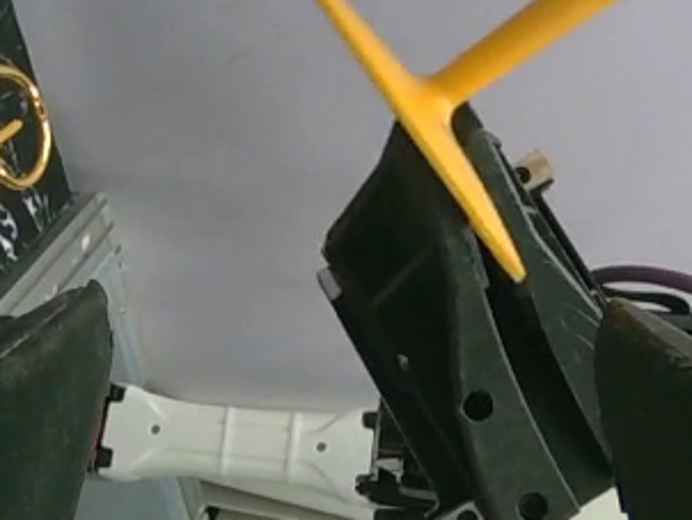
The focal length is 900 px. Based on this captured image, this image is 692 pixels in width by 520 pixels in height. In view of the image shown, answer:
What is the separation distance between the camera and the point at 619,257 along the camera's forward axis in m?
0.83

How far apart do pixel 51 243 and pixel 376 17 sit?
14.59 inches

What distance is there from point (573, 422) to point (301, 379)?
0.79 m

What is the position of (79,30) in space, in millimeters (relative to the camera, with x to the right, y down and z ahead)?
(-245, -211, 812)

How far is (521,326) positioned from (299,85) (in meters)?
0.60

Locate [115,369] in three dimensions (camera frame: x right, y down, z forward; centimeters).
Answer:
(-24.8, 11.7, 98.2)

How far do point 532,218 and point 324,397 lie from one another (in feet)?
2.71

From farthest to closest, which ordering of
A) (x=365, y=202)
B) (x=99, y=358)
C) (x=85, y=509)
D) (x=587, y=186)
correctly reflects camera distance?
(x=85, y=509) > (x=587, y=186) > (x=365, y=202) > (x=99, y=358)

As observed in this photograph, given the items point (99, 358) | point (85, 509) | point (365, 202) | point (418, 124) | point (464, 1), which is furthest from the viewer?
point (85, 509)

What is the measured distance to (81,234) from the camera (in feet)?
2.94

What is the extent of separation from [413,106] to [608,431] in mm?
70

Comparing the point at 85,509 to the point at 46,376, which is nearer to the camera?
the point at 46,376

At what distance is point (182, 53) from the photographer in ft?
2.65

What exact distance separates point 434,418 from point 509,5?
1.754 ft

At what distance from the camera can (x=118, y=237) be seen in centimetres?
95.6

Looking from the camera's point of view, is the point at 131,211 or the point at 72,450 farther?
the point at 131,211

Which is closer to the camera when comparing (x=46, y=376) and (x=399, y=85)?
(x=46, y=376)

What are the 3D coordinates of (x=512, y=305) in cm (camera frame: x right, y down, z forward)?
(4.3, 1.1, 23.1)

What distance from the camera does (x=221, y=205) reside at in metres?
0.90

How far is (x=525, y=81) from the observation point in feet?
2.45

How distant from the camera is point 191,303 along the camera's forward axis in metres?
0.99

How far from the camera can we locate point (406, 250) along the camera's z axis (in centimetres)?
24.7

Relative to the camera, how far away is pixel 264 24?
772 millimetres
